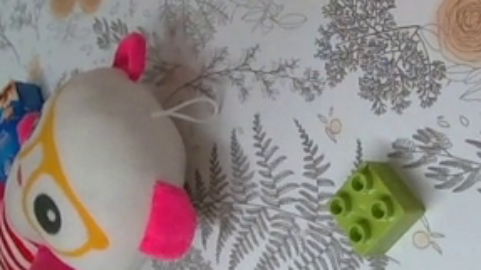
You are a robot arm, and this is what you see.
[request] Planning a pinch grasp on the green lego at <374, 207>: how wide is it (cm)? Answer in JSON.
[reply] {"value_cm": 3.7}
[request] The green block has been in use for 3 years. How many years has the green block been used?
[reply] The green block has been in use for 3 years.
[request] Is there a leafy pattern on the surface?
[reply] Yes, the surface has a leafy pattern.
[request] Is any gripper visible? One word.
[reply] No
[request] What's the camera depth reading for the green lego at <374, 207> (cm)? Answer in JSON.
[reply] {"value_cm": 29.4}
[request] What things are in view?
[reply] Plush toy, green toy brick, blue object, patterned cloth
